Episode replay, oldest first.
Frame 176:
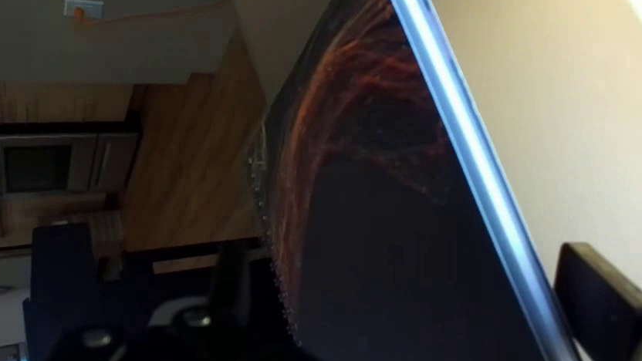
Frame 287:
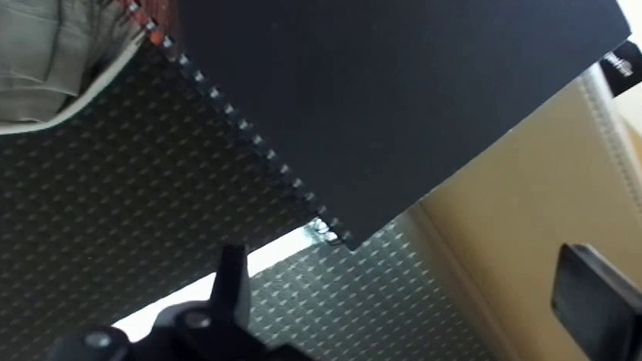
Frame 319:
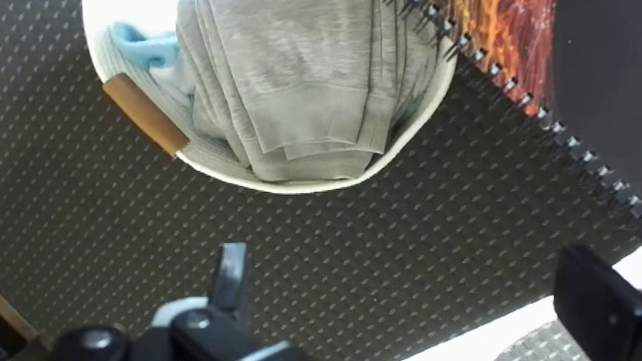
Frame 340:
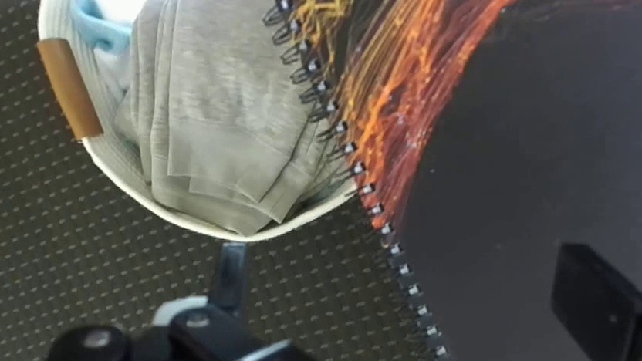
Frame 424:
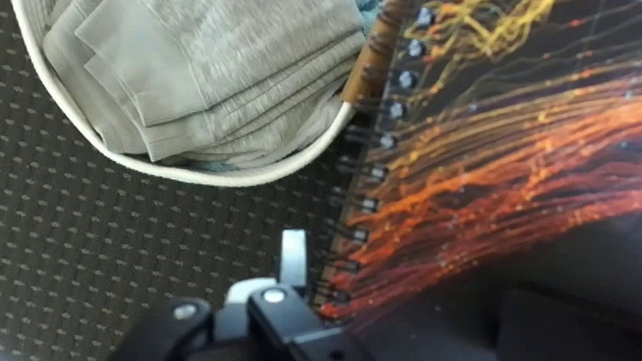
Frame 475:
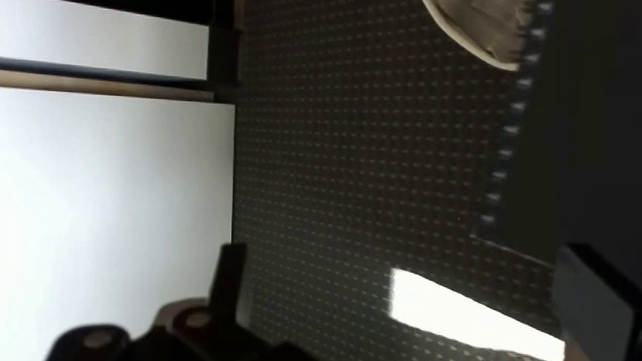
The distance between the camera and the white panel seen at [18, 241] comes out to 1145 mm.
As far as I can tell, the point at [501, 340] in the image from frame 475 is 975 mm from the camera.
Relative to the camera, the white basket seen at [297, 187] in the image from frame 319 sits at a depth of 653 mm.
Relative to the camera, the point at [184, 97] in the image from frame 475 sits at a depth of 1407 mm.
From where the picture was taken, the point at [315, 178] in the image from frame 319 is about 658 mm away.
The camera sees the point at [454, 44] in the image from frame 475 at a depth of 1021 mm.
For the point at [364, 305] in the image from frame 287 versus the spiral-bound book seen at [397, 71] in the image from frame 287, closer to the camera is the spiral-bound book seen at [397, 71] in the image from frame 287.
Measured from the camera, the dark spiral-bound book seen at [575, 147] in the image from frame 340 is 195 mm away.
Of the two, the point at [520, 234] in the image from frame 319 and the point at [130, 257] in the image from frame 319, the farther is the point at [130, 257] in the image from frame 319.
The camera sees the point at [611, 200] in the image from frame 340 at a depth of 195 mm.
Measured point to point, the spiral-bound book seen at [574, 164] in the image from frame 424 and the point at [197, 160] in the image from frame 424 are 438 mm apart.
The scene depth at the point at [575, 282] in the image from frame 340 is 152 mm.
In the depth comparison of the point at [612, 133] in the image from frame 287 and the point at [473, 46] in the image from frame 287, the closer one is the point at [473, 46] in the image from frame 287.
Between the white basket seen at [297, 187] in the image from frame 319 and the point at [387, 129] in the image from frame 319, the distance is 122 mm.
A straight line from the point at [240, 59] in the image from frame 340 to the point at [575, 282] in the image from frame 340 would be 492 mm long.
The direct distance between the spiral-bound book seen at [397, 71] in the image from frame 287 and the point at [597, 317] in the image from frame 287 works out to 123 mm.
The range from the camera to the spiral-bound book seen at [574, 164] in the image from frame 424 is 138 mm.
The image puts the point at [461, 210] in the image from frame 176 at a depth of 169 mm.
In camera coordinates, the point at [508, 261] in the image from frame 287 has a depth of 278 mm.
